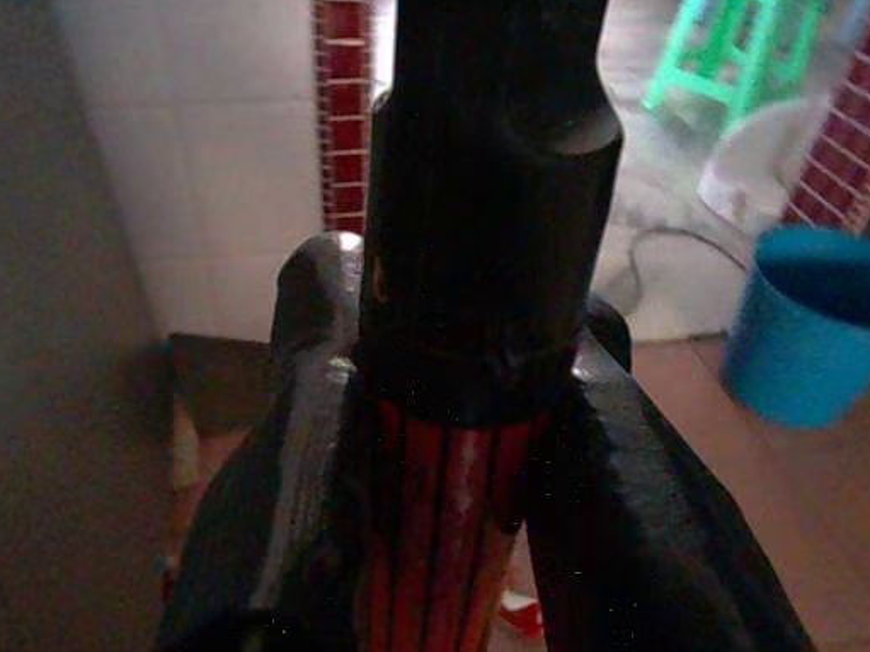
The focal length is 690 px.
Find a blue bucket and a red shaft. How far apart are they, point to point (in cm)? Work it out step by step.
Blue bucket: at (828, 322), depth ≈ 90.3 cm
Red shaft: at (436, 584), depth ≈ 8.5 cm
Gap in the image plane ≈ 55.9 cm
Depth gap = 90.3 − 8.5 = 81.8 cm
Total distance = √(gap in the image plane² + depth gap²) = √(55.9² + 81.8²) = 99.1 cm
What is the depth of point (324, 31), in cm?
79.2
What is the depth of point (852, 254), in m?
1.06
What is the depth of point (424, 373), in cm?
6.8
